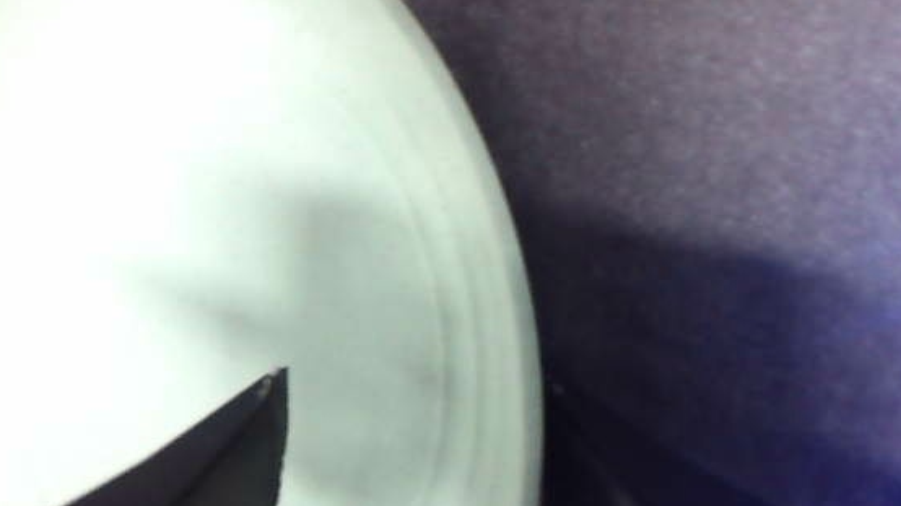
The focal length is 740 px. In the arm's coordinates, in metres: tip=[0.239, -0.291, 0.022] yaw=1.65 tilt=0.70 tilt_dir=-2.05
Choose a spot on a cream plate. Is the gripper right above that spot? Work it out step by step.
Cream plate: pixel (197, 168)
Spot straight below the gripper: (442, 381)
Error right in the picture ≈ -0.065 m
Error up in the picture ≈ 0.043 m
Picture right, in the arm's axes = (cos(yaw), sin(yaw)) = (cos(1.65), sin(1.65)) = (-0.079, 0.997)
Picture up, in the arm's axes = (-sin(yaw), cos(yaw)) = (-0.997, -0.079)
Move = error right · picture right + error up · picture up = -0.065 · (-0.079, 0.997) + 0.043 · (-0.997, -0.079) = (-0.038, -0.068) m
Target = tip + move = (0.239, -0.291) + (-0.038, -0.068) = (0.201, -0.359) m
Length of the move = √((-0.038)² + (-0.068)²) = 0.078 m
Lined up (within 0.02 m)? 0.078 ≥ 0.02, so no
